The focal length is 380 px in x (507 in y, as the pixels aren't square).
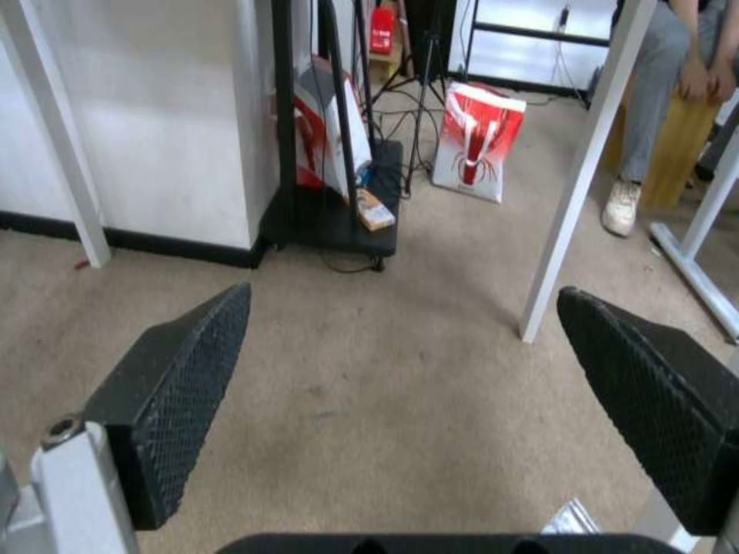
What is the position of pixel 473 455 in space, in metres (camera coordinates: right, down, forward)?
(0.210, 0.273, 0.769)

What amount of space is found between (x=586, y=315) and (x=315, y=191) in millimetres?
1224

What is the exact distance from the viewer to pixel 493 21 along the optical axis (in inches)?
102.21

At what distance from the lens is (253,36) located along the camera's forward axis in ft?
3.14

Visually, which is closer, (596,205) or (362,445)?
(362,445)

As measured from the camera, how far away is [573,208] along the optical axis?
0.82m

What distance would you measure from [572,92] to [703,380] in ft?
10.44

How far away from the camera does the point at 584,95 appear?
271.4 centimetres

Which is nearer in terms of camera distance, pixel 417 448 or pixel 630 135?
pixel 417 448

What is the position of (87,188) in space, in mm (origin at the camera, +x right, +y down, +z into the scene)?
(-761, -184, 981)

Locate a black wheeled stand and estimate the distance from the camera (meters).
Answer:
(339, 223), 1.175 meters

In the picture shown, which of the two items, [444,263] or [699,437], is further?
[444,263]

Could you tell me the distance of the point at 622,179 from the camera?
1.51m

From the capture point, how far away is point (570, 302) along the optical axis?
113mm

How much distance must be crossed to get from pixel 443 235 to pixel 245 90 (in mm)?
743

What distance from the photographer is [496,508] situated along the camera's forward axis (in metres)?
0.69

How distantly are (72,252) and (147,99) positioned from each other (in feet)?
1.49

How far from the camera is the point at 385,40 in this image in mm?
2335
